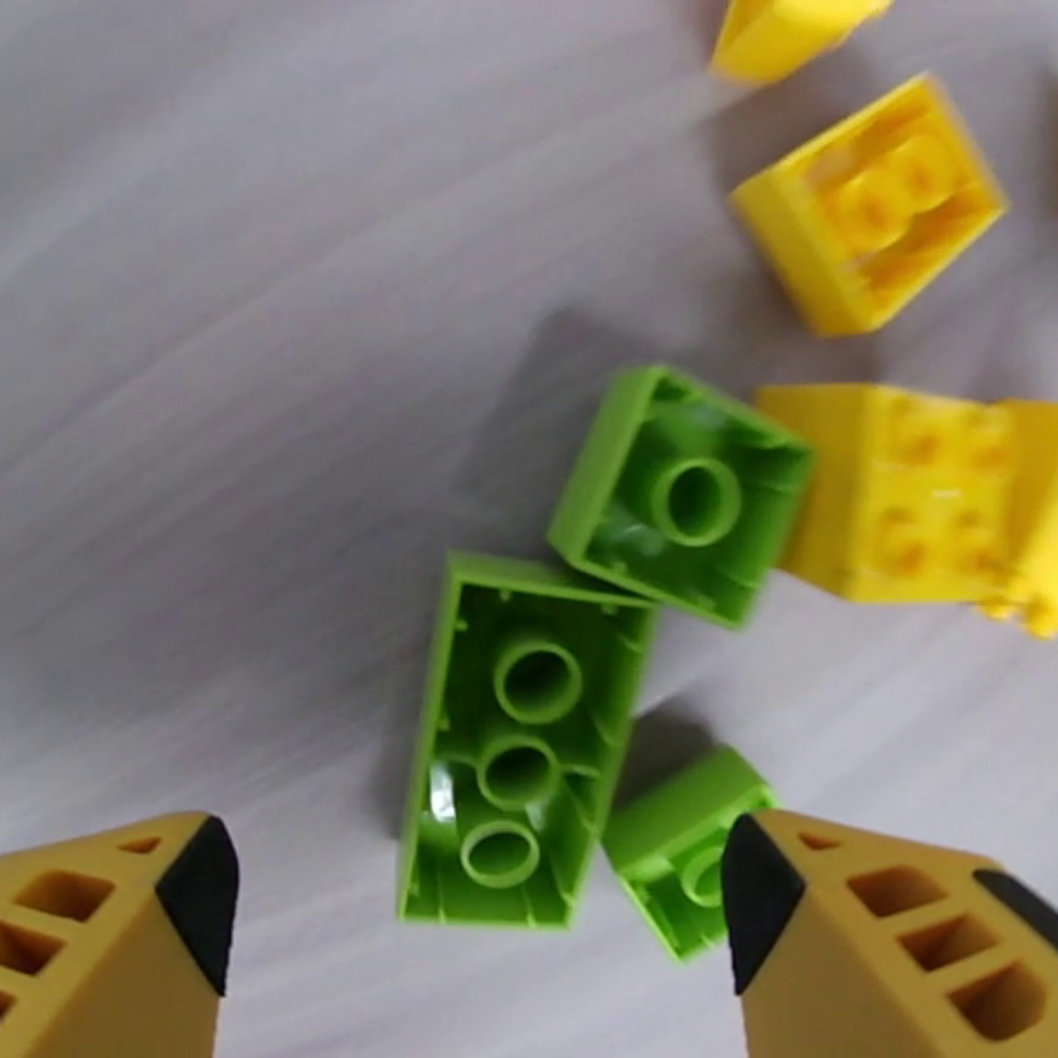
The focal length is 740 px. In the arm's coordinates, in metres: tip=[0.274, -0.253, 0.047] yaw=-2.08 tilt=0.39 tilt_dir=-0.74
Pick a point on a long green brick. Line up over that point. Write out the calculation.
Long green brick: at (519, 738)
Where the gripper would land: (453, 816)
Error right in the picture ≈ 0.010 m
Error up in the picture ≈ 0.013 m
Picture right, in the arm's axes = (cos(yaw), sin(yaw)) = (cos(-2.08), sin(-2.08)) = (-0.487, -0.873)
Picture up, in the arm's axes = (-sin(yaw), cos(yaw)) = (0.873, -0.487)
Move = error right × picture right + error up × picture up = 0.010 × (-0.487, -0.873) + 0.013 × (0.873, -0.487) = (0.006, -0.015) m
Target = tip + move = (0.274, -0.253) + (0.006, -0.015) = (0.280, -0.268) m
Length of the move = √(0.006² + (-0.015)²) = 0.016 m
Lined up already (within 0.02 m)? 0.016 < 0.02, so yes
